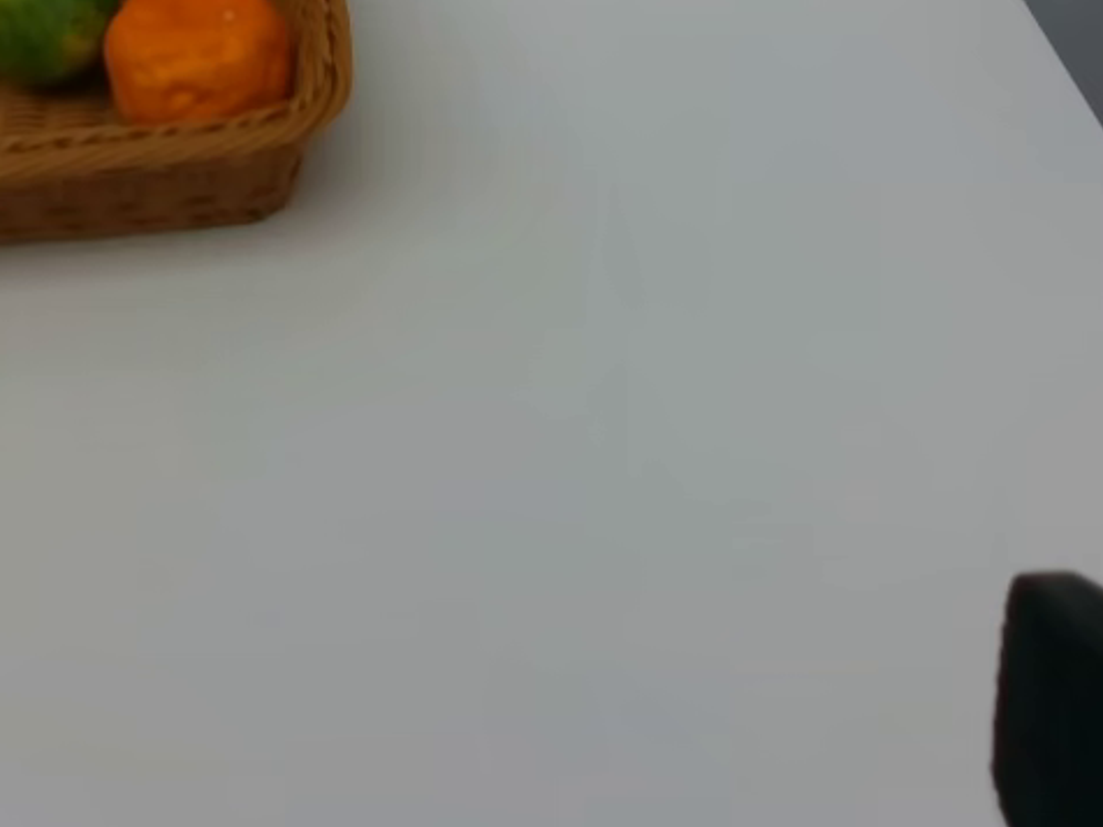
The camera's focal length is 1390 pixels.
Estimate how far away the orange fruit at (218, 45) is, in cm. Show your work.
Actual size ~ 7.0 cm
Edge pixels: (105, 53), (290, 41)
Size in the image = sqrt((290 - 105)**2 + (53 - 41)**2) = 185 px
Depth = focal length * actual size / size in the image = 1390 * 7.0 / 185 = 52.6 cm
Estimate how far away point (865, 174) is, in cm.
54.3
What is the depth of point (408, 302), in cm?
51.1
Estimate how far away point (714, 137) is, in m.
0.563
